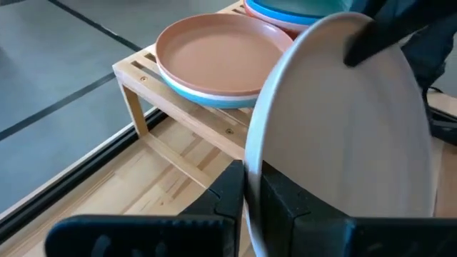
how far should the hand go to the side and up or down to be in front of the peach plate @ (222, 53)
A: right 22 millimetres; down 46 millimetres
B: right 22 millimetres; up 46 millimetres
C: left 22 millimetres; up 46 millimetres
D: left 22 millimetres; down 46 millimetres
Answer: C
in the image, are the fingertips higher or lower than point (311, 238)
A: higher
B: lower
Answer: A
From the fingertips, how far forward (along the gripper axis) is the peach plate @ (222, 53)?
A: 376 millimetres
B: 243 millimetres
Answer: B
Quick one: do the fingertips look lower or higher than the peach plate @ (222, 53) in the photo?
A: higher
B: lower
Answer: B
